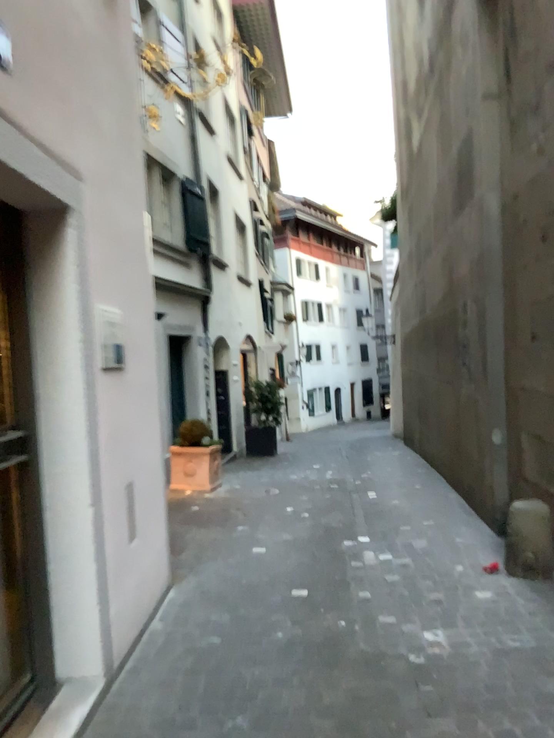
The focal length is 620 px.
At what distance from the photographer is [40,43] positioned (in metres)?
2.36

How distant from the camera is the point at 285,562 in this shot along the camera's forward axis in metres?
4.47

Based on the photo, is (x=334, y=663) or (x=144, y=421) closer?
(x=334, y=663)

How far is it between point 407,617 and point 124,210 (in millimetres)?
2757

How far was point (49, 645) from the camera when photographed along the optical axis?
8.66 feet

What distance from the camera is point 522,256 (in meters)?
4.43

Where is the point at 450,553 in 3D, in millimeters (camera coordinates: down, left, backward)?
(1411, -1276, -4504)

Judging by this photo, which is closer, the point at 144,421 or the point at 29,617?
the point at 29,617

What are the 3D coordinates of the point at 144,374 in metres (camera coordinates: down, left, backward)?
(0.08, 0.80, -3.73)

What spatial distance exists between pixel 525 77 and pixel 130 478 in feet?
12.4

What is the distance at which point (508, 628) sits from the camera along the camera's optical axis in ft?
10.5

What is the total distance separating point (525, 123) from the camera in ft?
14.1

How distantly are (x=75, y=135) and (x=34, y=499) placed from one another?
1.59m

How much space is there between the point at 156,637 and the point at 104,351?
5.03 feet

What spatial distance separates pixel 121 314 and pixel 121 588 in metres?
1.38

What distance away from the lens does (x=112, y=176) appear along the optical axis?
10.6 feet

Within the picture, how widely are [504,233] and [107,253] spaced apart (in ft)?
10.5

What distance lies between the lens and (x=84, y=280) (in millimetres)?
2701

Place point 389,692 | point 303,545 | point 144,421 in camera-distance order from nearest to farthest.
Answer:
1. point 389,692
2. point 144,421
3. point 303,545

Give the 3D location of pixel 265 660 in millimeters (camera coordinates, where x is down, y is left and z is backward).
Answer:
(1424, 49, -2926)

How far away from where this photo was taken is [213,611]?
356 cm

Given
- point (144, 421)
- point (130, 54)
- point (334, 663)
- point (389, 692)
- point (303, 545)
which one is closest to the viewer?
point (389, 692)
